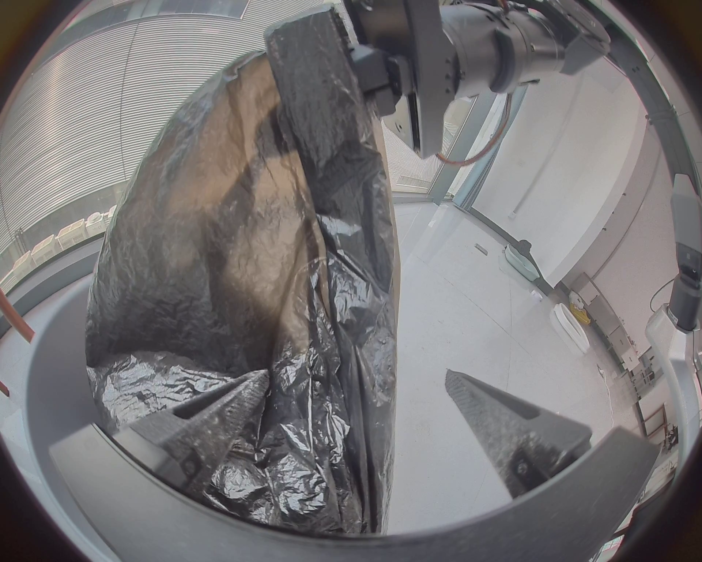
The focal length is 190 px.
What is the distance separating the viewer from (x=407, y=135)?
96 mm

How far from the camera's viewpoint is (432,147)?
3.90 inches

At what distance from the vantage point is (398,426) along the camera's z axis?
0.936 ft

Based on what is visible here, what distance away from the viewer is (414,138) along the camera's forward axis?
0.307ft
